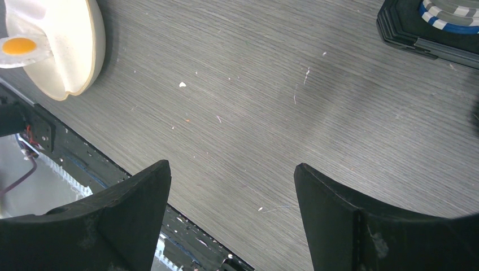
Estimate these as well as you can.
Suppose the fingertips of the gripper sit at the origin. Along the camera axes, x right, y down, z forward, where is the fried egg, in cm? (-30.3, -14.6, 20.1)
